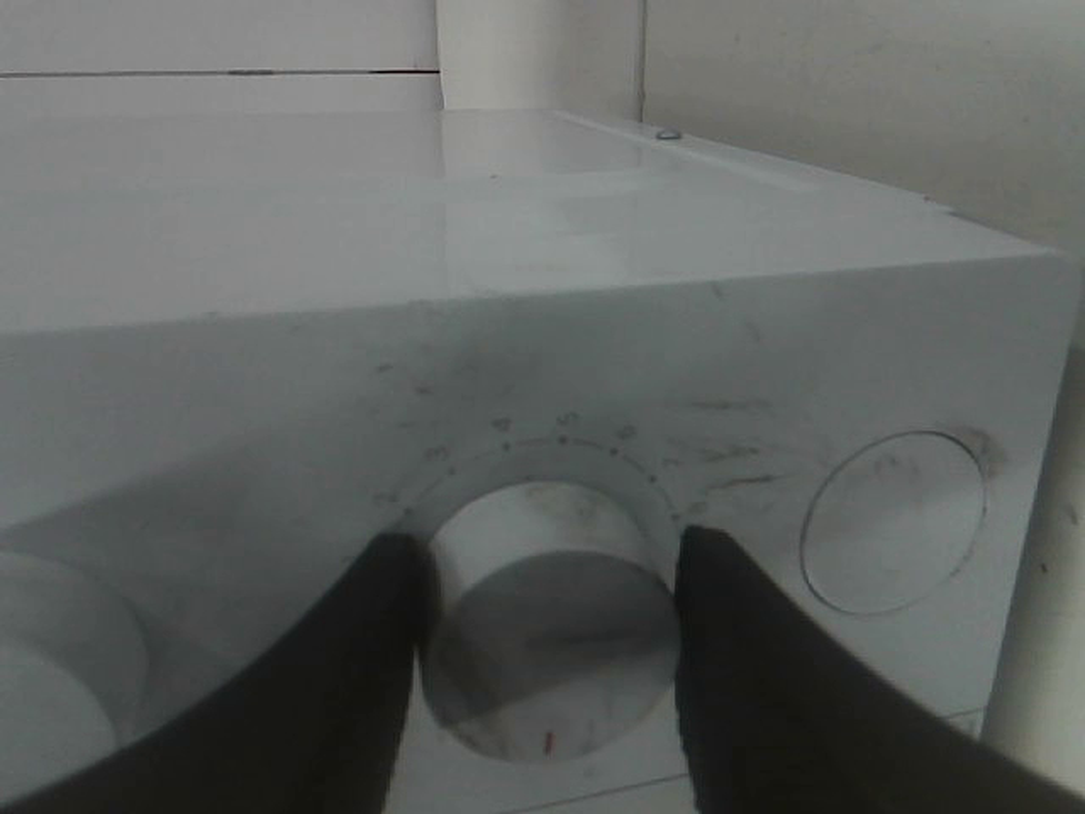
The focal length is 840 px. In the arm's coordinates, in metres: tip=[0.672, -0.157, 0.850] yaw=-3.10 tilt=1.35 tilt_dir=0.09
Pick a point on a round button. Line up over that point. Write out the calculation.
Round button: at (894, 521)
Where the gripper would land: (542, 593)
Gap right in the picture ≈ -0.009 m (measured parallel to the ground, though from here the point appears right of the landing spot)
Gap up in the picture ≈ -0.003 m
Picture right, in the arm's axes = (cos(yaw), sin(yaw)) = (cos(-3.10), sin(-3.10)) = (-0.999, -0.042)
Picture up, in the arm's axes = (-sin(yaw), cos(yaw)) = (0.042, -0.999)
Move = gap right × picture right + gap up × picture up = -0.009 × (-0.999, -0.042) + (-0.003) × (0.042, -0.999) = (0.009, 0.003) m
Goal = tip + move = (0.672, -0.157) + (0.009, 0.003) = (0.681, -0.154) m
Length of the move = √(0.009² + 0.003²) = 0.009 m
Lined up to begin with (within 0.02 m)? 0.009 < 0.02, so yes
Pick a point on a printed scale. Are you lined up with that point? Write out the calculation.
Printed scale: at (560, 426)
Where the gripper would land: (542, 593)
Gap right in the picture ≈ -0.011 m (measured parallel to the ground, though from here the point appears right of the landing spot)
Gap up in the picture ≈ 0.020 m
Picture right, in the arm's axes = (cos(yaw), sin(yaw)) = (cos(-3.10), sin(-3.10)) = (-0.999, -0.042)
Picture up, in the arm's axes = (-sin(yaw), cos(yaw)) = (0.042, -0.999)
Move = gap right × picture right + gap up × picture up = -0.011 × (-0.999, -0.042) + 0.020 × (0.042, -0.999) = (0.012, -0.020) m
Goal = tip + move = (0.672, -0.157) + (0.012, -0.020) = (0.684, -0.177) m
Length of the move = √(0.012² + (-0.020)²) = 0.023 m
Lined up (within 0.02 m)? 0.023 ≥ 0.02, so no
